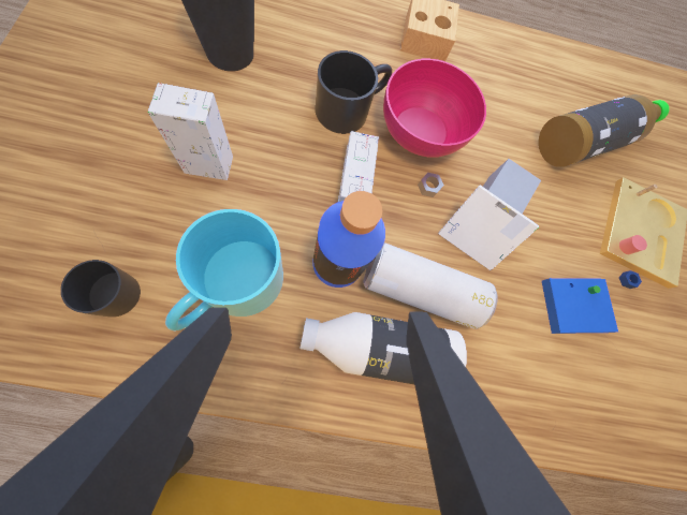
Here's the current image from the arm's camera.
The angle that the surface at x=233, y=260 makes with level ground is 0°.
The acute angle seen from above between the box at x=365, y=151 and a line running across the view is 82°.
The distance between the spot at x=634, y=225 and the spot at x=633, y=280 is 0.07 metres.
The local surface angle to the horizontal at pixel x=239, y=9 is 83°.
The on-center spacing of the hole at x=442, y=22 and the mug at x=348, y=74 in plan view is 0.19 metres.
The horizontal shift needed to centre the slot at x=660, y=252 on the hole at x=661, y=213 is 0.06 metres.
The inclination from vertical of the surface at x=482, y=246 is 33°.
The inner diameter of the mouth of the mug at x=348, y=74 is 0.06 metres.
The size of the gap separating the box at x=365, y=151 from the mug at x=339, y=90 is 0.02 metres.
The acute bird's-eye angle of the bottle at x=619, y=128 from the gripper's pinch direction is 23°.
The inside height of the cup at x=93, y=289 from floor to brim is 0.04 metres.
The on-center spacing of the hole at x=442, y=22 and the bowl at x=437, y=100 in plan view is 0.16 metres.
